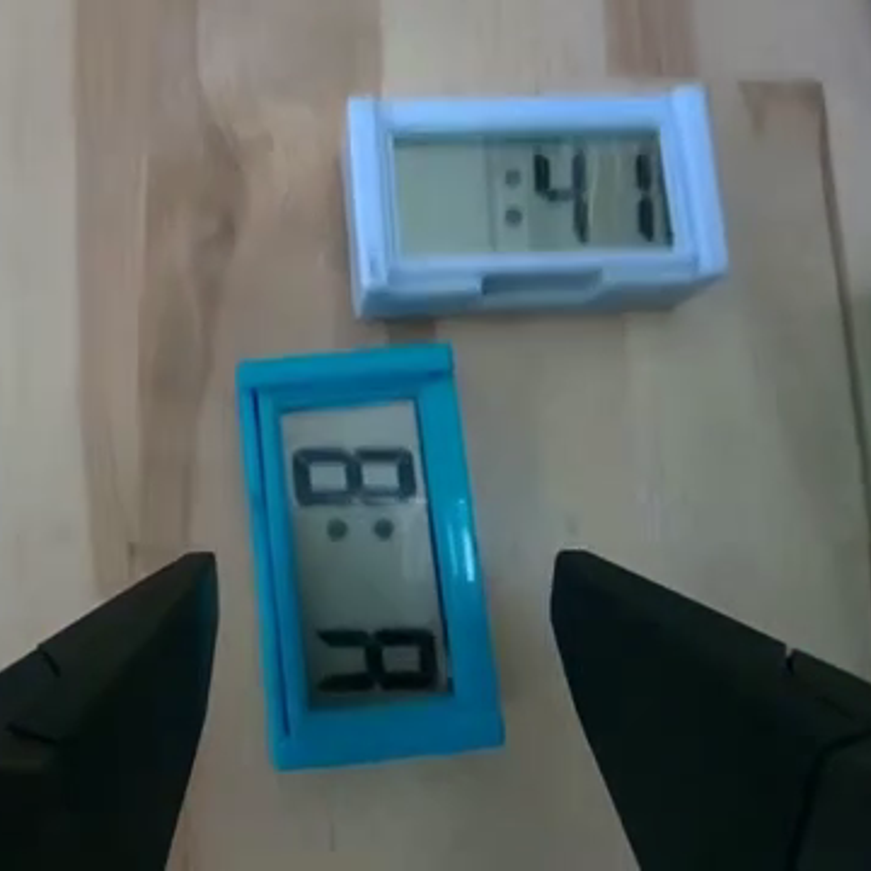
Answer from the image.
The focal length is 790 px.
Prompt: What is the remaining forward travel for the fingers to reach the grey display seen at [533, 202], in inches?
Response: ~1.6 in

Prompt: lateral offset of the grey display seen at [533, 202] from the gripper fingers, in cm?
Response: right: 2.6 cm

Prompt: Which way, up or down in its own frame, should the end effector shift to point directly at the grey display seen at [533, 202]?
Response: up

